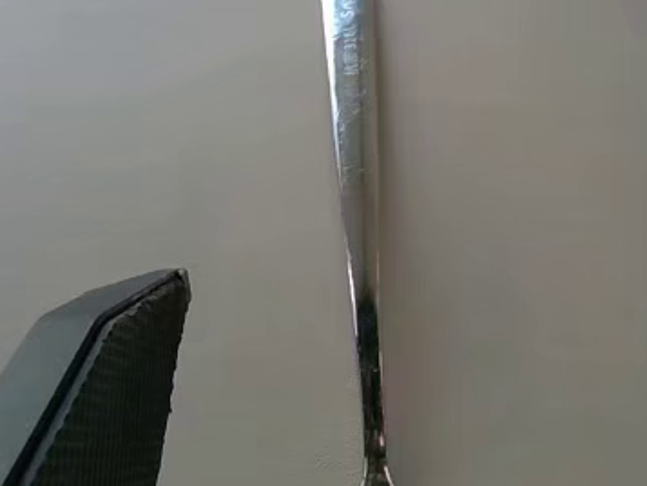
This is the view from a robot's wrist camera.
(1) i need the depth for the spoon at (365, 352)
I need it in cm. Number only.
Solution: 14.9
(2) Check: the spot at (138, 227) nearer than 40 cm to camera? True or false?
Solution: True
(3) Is the distance from the camera to the spot at (430, 84) smaller than the distance from the camera to the spot at (164, 381)? True or false?
Solution: False
